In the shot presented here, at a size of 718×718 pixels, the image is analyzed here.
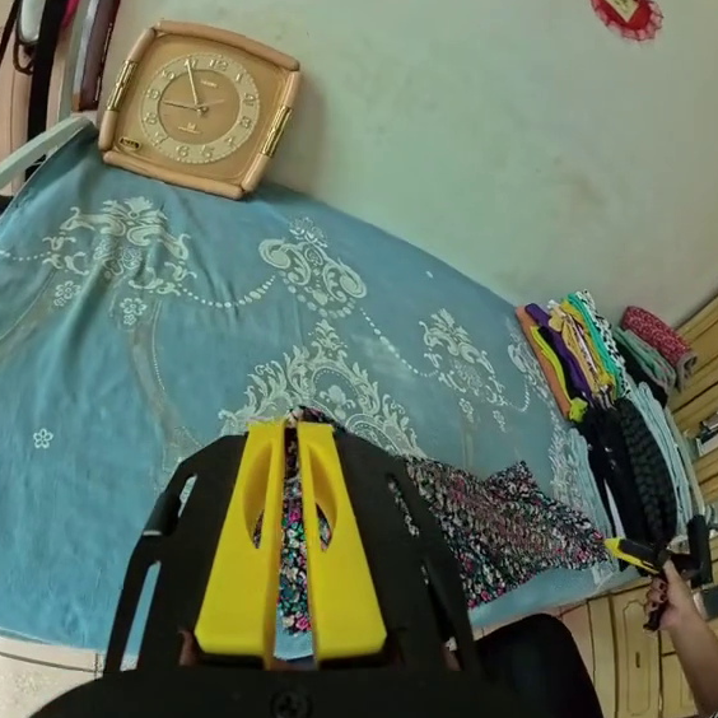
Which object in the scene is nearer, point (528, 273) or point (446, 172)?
point (446, 172)

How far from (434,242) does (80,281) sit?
132.6cm

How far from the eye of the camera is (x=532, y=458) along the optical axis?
41.77 inches

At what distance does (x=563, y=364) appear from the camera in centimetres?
144.1

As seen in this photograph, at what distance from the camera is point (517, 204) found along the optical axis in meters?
1.41

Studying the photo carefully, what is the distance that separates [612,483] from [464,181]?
1.24m

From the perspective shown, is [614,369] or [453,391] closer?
[453,391]

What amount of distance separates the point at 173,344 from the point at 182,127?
787 mm

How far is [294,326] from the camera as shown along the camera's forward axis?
82.9 centimetres

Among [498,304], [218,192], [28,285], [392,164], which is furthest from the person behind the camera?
[498,304]

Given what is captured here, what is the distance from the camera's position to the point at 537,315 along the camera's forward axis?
1.60 metres

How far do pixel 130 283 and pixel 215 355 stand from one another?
0.840ft

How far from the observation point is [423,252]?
150.6 cm

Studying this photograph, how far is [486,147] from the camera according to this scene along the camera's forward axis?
1225 mm

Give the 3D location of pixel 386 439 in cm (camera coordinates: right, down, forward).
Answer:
(6.1, 17.1, 76.0)

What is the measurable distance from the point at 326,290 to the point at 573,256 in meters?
1.35

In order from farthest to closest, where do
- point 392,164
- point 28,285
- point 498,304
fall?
point 498,304
point 392,164
point 28,285

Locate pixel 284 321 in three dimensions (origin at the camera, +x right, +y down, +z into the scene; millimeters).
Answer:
(-170, -90, 823)

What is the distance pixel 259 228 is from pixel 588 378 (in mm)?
1350

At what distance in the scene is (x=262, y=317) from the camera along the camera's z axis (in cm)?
79.4

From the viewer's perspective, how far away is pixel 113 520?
38.2 centimetres

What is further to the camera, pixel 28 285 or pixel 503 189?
pixel 503 189

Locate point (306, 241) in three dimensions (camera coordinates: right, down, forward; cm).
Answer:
(-15.3, -36.8, 109.0)
